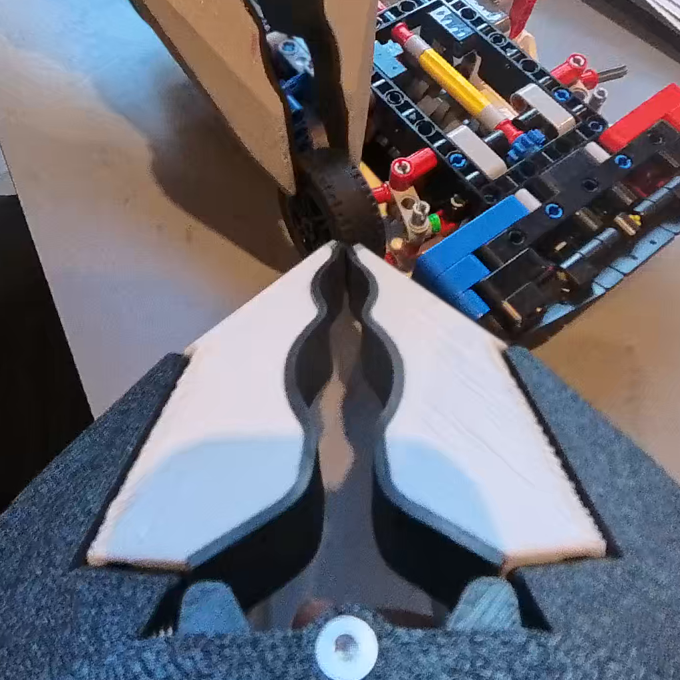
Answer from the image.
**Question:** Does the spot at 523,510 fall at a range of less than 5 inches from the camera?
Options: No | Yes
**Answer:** Yes

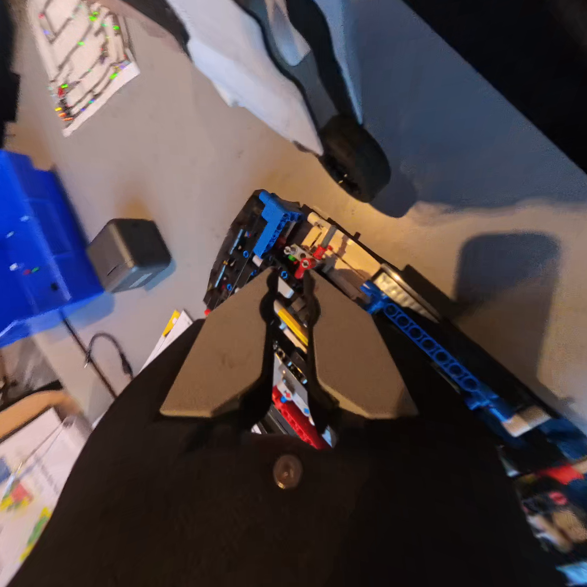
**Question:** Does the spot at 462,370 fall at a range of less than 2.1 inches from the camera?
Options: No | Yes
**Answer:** No

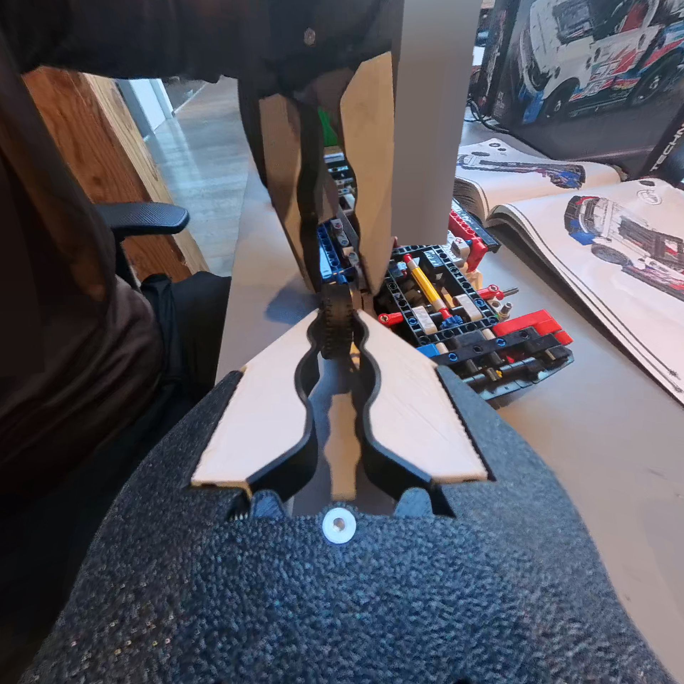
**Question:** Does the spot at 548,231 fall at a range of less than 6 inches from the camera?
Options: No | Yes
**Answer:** No

